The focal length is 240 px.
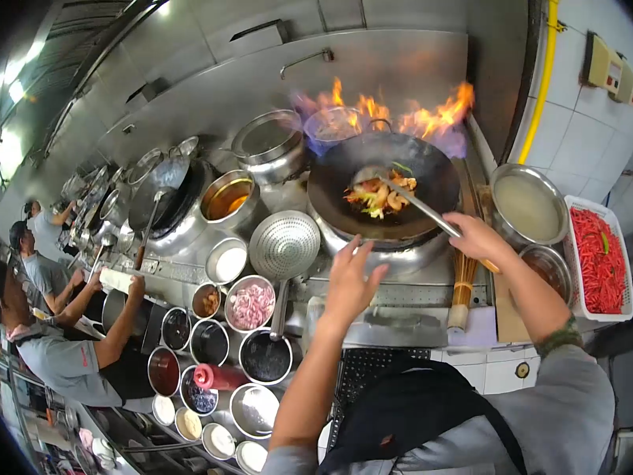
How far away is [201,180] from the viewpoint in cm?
104.3

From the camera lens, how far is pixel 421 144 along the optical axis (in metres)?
0.723

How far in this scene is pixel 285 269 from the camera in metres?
0.773

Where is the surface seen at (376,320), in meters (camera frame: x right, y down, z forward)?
(0.159, 0.223, 0.616)

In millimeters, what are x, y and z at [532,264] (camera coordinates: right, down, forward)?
(568, 69, 450)

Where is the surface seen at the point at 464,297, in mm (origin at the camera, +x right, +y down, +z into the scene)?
(379, 155, 528)

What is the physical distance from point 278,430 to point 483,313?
0.562 metres

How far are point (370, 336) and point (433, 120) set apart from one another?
724 mm

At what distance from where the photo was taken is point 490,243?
35.3 centimetres

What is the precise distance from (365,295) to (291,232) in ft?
1.581

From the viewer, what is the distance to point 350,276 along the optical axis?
39.4 cm

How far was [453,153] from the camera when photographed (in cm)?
66.2

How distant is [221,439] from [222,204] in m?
0.844

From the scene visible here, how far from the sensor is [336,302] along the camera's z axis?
37.9cm

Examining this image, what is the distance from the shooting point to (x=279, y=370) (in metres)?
0.647

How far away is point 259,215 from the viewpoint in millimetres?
842
